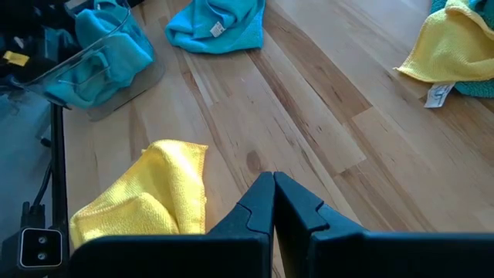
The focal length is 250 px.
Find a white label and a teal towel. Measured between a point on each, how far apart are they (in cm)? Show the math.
White label: pixel (438, 93), depth ≈ 26.6 cm
Teal towel: pixel (479, 89), depth ≈ 25.3 cm
Gap across the image ≈ 3.3 cm
Depth gap = 26.6 − 25.3 = 1.3 cm
Total distance = √(gap across the image² + depth gap²) = √(3.3² + 1.3²) = 3.5 cm
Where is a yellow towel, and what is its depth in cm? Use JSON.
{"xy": [151, 204], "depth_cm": 26.1}
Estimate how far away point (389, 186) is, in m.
0.248
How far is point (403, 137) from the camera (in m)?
0.265
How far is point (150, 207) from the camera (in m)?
0.259
